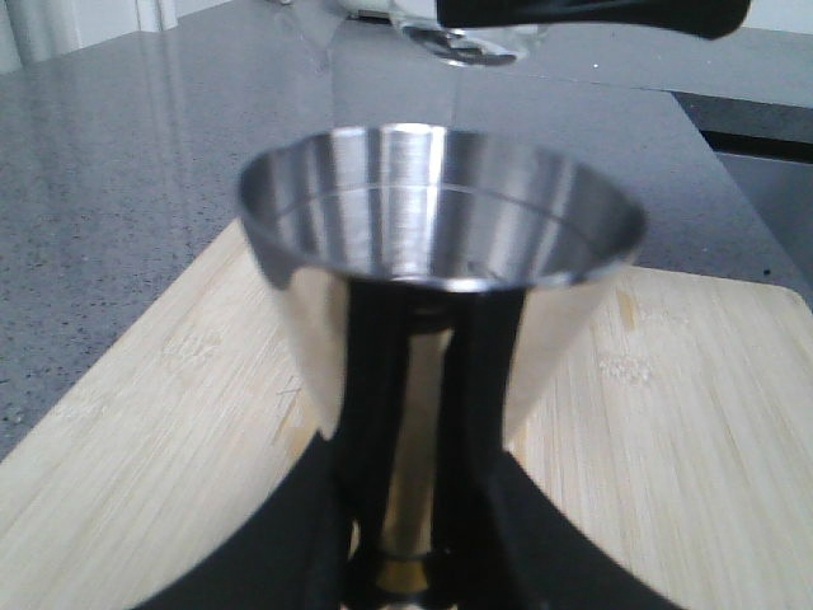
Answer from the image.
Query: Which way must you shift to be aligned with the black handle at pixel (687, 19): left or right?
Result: Right
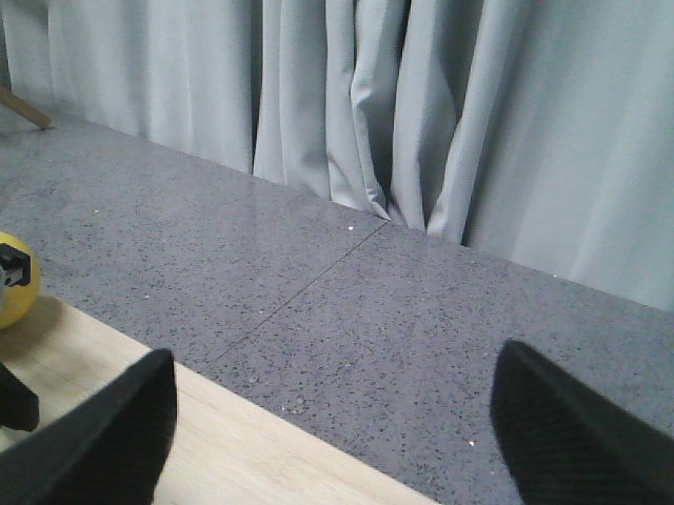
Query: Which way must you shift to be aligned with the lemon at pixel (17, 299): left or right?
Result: Left
